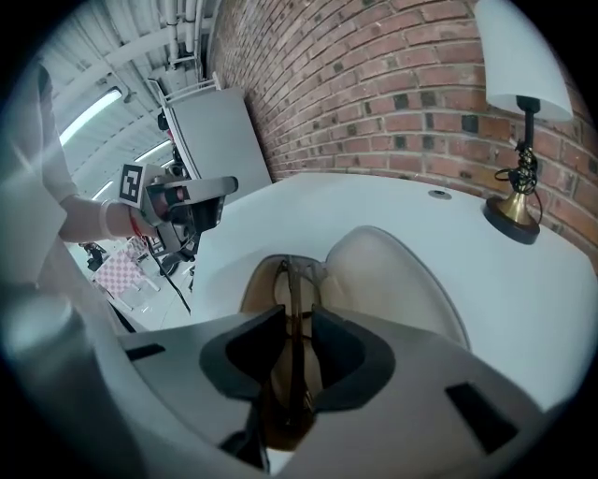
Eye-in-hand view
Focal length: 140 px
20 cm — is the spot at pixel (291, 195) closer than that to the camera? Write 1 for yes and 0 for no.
0

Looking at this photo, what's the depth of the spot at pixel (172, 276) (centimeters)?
163.6 cm.

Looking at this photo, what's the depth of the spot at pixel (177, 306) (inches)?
46.1 in.

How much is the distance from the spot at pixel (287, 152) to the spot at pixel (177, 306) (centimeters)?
183.9 cm.

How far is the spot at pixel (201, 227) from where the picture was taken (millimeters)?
235 mm.

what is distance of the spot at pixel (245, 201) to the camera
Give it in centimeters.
62.2 cm.

